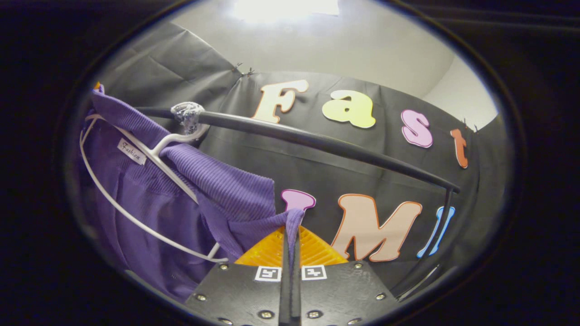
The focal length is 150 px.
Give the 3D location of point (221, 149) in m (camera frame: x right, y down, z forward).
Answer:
(-0.335, -0.097, 0.640)

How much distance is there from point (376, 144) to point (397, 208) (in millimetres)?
289

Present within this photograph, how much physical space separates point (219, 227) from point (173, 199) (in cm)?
6.5

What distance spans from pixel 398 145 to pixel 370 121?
0.168 meters

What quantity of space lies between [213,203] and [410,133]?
2.487 ft

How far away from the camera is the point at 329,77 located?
687 mm

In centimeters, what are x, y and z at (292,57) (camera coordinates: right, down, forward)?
(1.0, -86.9, 73.8)

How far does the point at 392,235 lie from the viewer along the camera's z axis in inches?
14.24

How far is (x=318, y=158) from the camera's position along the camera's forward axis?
51.9 cm

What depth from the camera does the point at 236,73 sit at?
78.7cm

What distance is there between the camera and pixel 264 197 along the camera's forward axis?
131 mm

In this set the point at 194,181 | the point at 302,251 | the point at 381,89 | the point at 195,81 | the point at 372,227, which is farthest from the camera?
the point at 381,89

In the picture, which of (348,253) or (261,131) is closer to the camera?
(261,131)

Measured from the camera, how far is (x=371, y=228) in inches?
15.13

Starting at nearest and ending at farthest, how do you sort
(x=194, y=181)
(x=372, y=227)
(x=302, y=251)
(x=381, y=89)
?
(x=302, y=251)
(x=194, y=181)
(x=372, y=227)
(x=381, y=89)

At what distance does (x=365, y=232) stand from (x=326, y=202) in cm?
18.4

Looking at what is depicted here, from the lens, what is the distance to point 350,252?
38.3 cm

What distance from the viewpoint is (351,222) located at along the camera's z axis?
1.324 feet

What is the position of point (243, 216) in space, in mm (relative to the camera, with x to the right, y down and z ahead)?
(-46, 55, 127)

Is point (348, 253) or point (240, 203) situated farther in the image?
point (348, 253)

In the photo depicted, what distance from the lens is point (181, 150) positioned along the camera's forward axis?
0.121m

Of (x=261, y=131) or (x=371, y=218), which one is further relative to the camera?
(x=371, y=218)

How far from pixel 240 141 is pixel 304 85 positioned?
467mm
